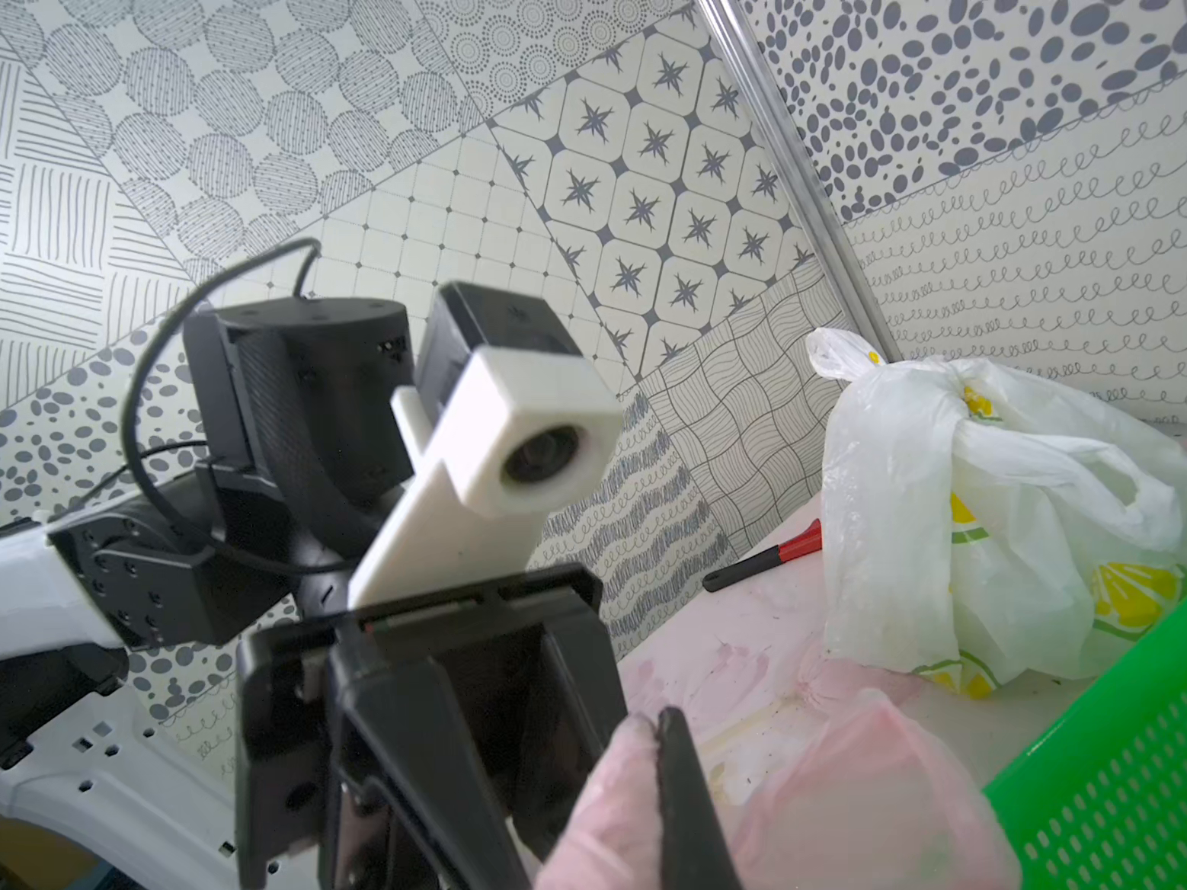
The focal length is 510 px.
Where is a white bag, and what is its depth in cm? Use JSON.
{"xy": [894, 554], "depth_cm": 34.2}
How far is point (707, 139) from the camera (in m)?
0.666
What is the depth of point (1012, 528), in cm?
31.2
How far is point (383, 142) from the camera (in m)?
0.567
